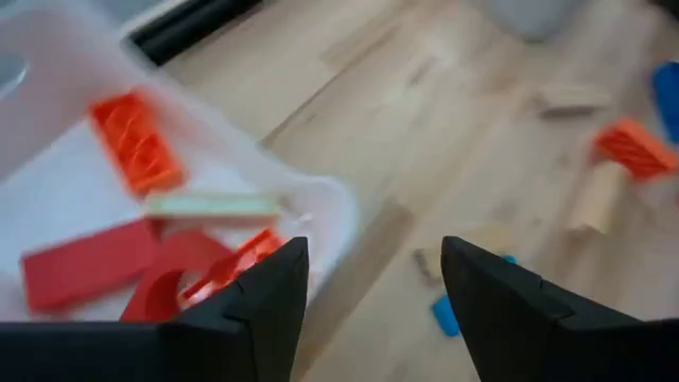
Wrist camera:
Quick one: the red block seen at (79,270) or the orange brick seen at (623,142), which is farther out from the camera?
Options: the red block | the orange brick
the orange brick
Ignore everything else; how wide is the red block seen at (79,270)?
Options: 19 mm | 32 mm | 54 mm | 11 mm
32 mm
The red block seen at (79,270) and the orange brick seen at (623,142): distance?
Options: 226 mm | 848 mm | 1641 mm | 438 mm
438 mm
